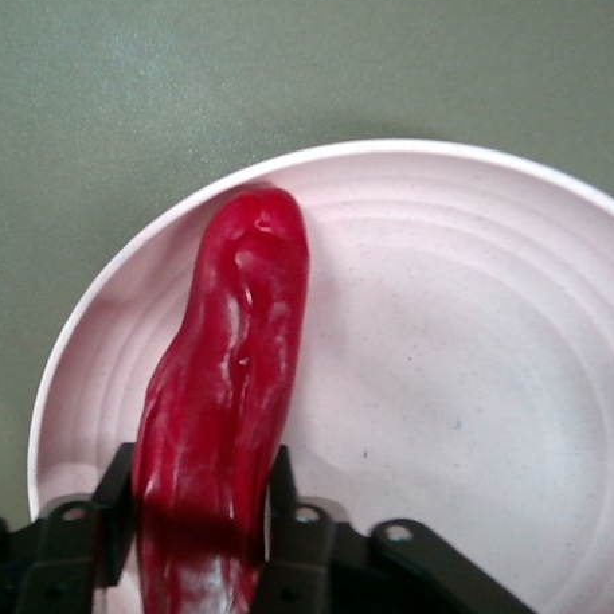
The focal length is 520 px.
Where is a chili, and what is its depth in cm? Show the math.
Position in the image: (223, 379)
Opposite edges: (148, 389), (285, 414)
Span in pixels = sqrt((285 - 148)^2 + (414 - 389)^2) = 139 px
Physical span: about 3.4 cm
Depth = focal length * physical span / span in pixels = 520 * 3.4 / 139 = 12.7 cm
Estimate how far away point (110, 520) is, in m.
0.123
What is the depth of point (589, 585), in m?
0.157
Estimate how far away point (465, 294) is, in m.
0.148
